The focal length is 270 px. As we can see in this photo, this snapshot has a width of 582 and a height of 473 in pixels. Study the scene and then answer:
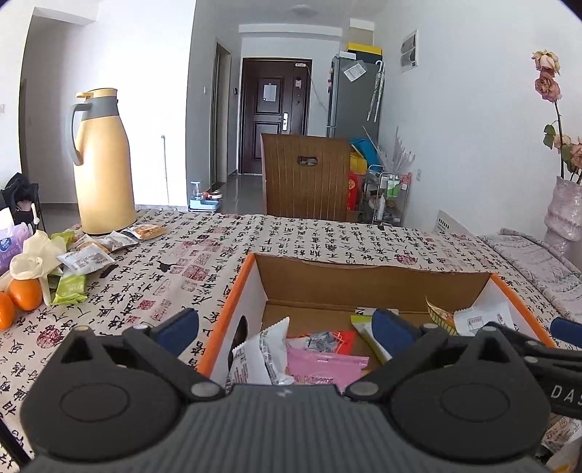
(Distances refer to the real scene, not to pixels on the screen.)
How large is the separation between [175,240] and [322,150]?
821mm

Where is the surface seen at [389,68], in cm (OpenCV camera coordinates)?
(104.6, -177.4, 220.0)

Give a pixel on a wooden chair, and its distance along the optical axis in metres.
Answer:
(307, 174), 1.105 metres

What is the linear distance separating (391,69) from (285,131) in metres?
2.450

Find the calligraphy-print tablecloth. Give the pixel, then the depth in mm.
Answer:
[291,237], 527 mm

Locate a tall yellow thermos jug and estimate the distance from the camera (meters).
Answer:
[103,163], 0.438 meters

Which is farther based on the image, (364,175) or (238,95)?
(238,95)

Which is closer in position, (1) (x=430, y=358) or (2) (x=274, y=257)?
(1) (x=430, y=358)

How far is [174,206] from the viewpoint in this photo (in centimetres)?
266.4

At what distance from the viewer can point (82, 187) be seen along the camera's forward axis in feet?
1.432

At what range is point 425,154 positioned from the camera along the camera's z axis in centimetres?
160.3

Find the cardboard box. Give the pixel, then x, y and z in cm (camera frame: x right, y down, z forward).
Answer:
[378,287], at (11.0, 5.2, 31.0)

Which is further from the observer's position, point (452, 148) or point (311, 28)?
point (311, 28)

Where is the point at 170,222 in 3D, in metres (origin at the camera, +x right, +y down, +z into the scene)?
(-0.254, -0.046, 0.560)

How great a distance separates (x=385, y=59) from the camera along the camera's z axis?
2303 millimetres

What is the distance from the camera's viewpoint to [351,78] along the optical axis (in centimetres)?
245.8

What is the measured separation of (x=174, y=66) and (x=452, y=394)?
9.478 ft

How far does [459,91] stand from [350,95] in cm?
165.6

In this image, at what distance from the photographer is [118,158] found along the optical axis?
46.2 cm

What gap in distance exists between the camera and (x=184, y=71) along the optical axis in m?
2.088

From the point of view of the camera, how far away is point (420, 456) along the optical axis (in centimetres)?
3.5
